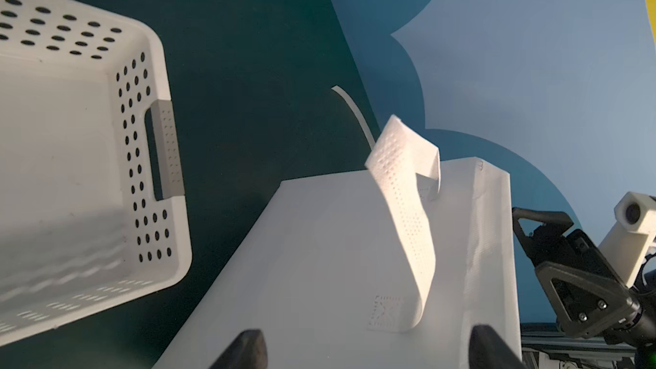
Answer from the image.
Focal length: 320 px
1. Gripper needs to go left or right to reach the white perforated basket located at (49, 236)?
Left
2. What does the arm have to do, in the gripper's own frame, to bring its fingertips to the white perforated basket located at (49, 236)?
Left: 10.0 inches, down: 3.5 inches and forward: 5.3 inches
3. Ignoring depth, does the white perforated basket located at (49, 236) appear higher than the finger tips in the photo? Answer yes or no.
Yes
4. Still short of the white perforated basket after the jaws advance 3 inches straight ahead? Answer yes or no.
Yes
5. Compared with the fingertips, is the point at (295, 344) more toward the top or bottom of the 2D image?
Bottom
